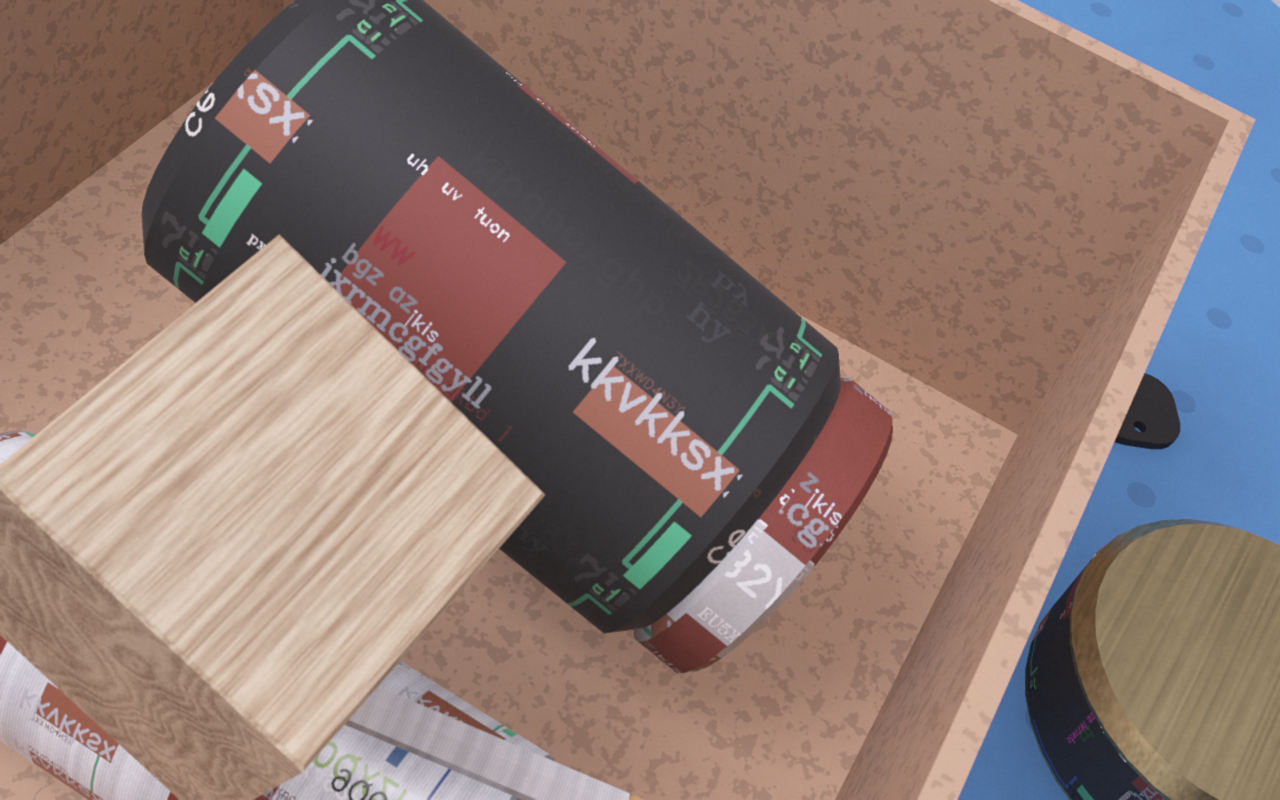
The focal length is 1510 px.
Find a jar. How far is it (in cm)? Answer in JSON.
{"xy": [535, 314], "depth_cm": 29.1}
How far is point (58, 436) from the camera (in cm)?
21.1
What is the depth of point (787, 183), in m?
0.402
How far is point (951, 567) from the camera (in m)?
0.387
